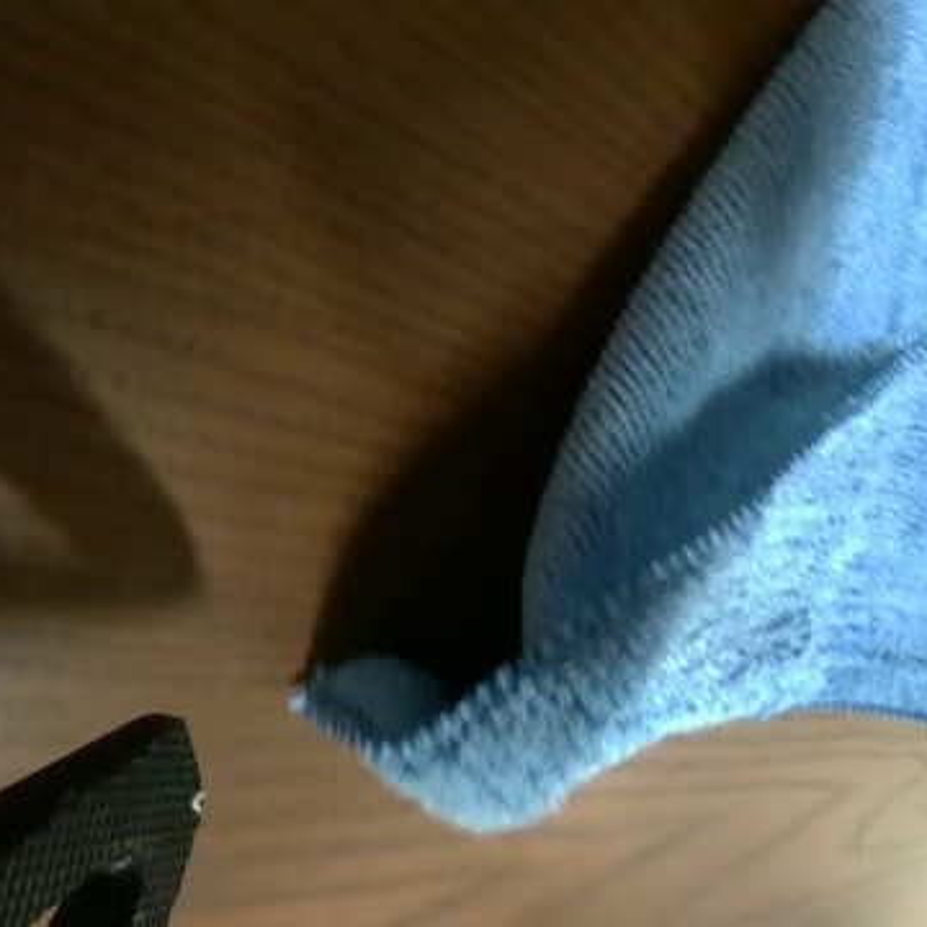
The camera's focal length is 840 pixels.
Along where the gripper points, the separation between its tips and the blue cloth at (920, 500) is 9.6 centimetres.
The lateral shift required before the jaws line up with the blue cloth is 8.0 centimetres right.
